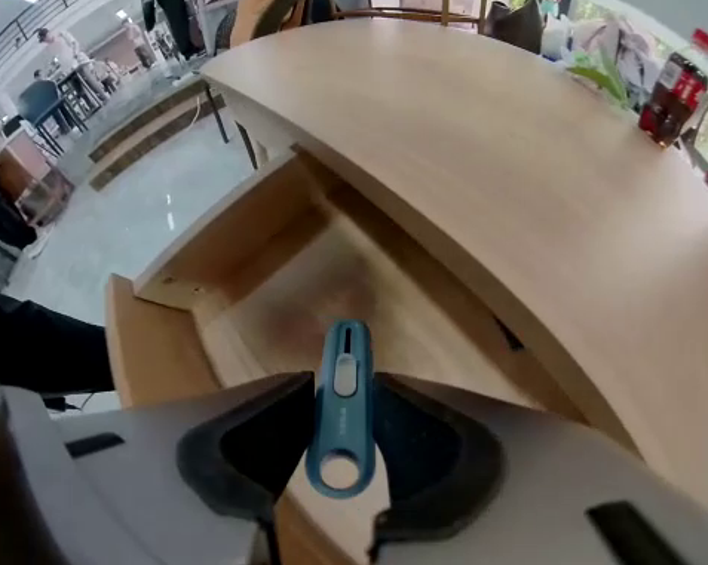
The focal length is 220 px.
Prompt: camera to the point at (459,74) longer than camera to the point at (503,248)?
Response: Yes

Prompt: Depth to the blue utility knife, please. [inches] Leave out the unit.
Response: 3.8

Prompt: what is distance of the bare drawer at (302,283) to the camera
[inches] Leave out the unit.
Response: 7.7

